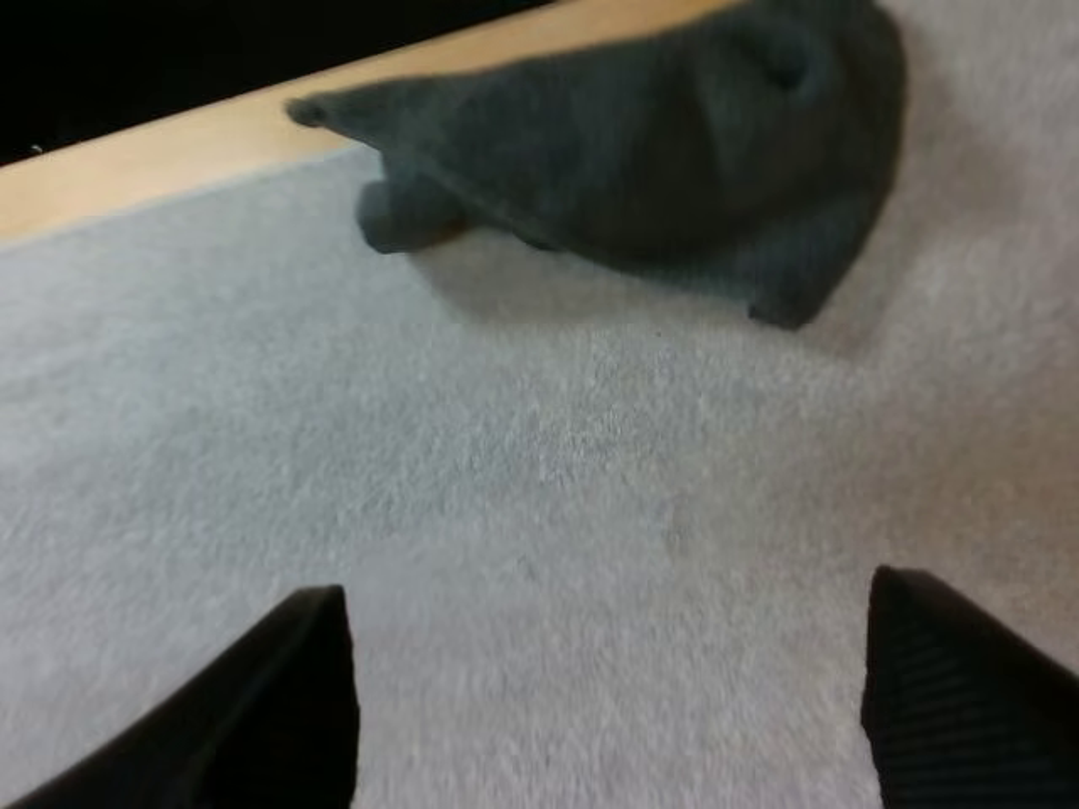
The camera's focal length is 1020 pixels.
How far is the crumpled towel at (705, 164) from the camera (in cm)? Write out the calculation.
Real size ≈ 24.5 cm
Edge pixels: (381, 164), (897, 164)
Size in the image = 897 - 381 = 516 px
Depth = focal length * real size / size in the image = 1020 * 24.5 / 516 = 48.4 cm
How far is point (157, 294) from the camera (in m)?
0.56
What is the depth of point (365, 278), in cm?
52.9
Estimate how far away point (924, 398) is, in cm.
42.4
